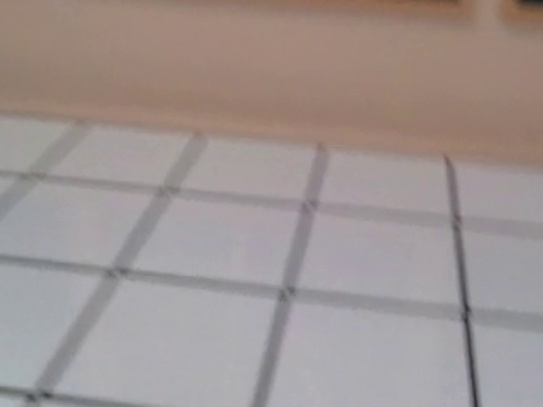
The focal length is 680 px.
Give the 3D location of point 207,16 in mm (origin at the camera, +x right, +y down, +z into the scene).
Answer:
(-51, -150, 565)

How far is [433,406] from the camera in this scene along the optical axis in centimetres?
30.7

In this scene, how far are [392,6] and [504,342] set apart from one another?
0.967 ft

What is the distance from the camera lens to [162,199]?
0.471m

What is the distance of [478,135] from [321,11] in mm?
165

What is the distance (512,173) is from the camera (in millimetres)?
519

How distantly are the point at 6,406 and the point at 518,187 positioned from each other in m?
0.374

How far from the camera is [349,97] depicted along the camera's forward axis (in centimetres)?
57.5

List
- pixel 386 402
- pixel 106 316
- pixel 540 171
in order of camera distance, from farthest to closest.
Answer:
pixel 540 171 > pixel 106 316 > pixel 386 402

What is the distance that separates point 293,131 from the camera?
0.588 metres

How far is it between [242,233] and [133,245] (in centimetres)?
6.7

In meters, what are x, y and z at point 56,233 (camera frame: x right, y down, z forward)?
(-0.134, 0.019, 0.430)

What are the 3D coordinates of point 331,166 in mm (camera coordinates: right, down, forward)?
(46, -27, 520)

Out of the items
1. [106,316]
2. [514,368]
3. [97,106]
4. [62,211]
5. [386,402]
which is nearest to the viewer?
[386,402]

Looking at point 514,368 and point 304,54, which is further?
point 304,54

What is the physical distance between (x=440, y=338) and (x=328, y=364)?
0.064 metres

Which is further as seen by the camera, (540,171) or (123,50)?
(123,50)

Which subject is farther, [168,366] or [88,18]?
[88,18]

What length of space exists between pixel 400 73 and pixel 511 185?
13.0cm

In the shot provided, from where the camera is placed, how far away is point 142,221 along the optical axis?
0.445m

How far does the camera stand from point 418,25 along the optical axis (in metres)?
0.538

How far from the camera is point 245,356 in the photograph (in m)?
0.334

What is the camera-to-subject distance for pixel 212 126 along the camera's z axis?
579 millimetres
